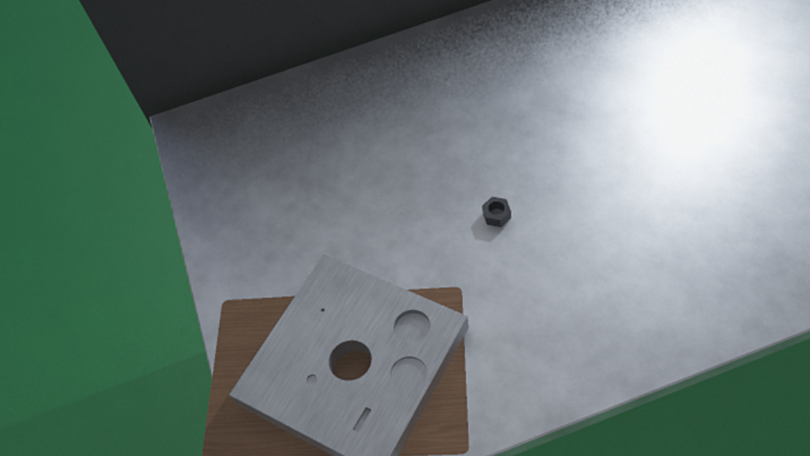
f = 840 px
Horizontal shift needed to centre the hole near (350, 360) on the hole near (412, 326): 7.9 centimeters
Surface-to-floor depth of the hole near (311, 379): 0.3 centimeters
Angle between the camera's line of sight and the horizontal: 56 degrees
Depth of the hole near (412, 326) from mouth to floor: 0.9 centimeters
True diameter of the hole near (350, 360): 4.9 centimeters
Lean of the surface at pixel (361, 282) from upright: 90 degrees
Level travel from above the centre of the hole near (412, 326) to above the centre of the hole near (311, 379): 12.6 centimeters
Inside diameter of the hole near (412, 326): 4.2 centimeters
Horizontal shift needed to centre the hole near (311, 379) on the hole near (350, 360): 4.7 centimeters
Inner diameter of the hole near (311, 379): 1.2 centimeters
